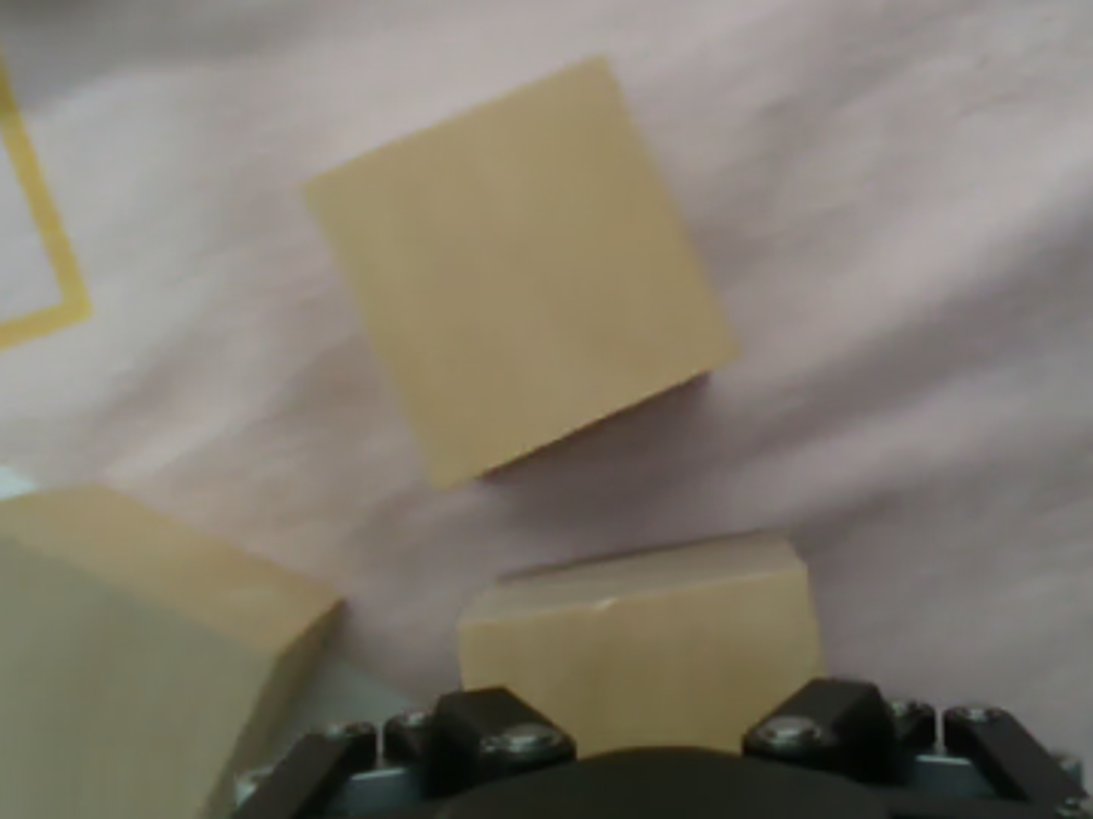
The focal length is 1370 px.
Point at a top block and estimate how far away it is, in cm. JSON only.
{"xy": [502, 222], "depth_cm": 24.2}
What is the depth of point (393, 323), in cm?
24.0
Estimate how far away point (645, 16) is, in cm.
30.4
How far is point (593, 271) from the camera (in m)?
0.243
